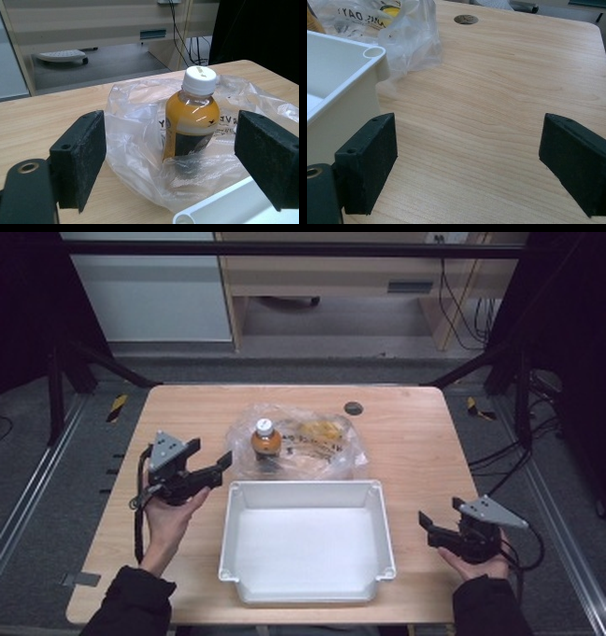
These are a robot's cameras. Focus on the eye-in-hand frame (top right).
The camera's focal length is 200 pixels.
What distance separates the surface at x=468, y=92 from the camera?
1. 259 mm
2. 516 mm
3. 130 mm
1

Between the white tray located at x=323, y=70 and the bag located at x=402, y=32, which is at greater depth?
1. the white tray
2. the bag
2

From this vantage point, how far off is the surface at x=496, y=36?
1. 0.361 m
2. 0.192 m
1

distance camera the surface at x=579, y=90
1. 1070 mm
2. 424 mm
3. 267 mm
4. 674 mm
3

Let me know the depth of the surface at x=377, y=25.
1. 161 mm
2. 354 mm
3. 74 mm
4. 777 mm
2

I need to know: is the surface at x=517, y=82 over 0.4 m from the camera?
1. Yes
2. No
2

